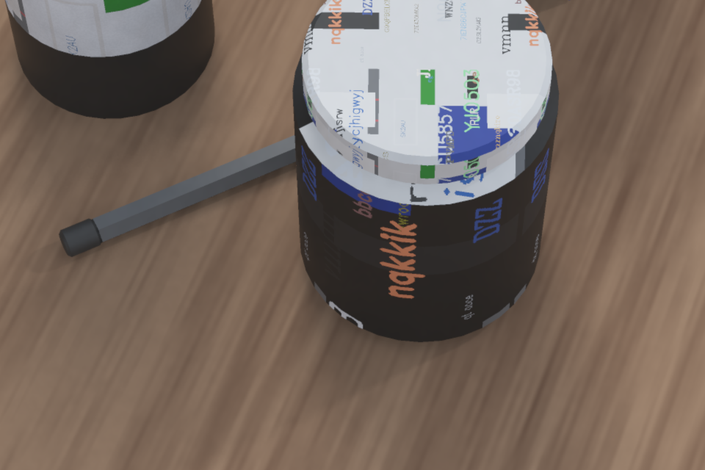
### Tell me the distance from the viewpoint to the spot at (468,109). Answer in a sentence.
The camera is separated from the spot at (468,109) by 704 millimetres.

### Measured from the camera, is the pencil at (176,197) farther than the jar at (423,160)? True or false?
true

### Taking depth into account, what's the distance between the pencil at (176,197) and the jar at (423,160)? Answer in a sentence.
The Euclidean distance from the pencil at (176,197) to the jar at (423,160) measures 147 millimetres.

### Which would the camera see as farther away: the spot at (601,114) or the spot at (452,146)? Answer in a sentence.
Looking at the spot at (601,114) and the spot at (452,146), the one further back is the spot at (601,114).

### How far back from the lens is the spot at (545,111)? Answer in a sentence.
In this image, the depth of the spot at (545,111) is roughly 723 millimetres.

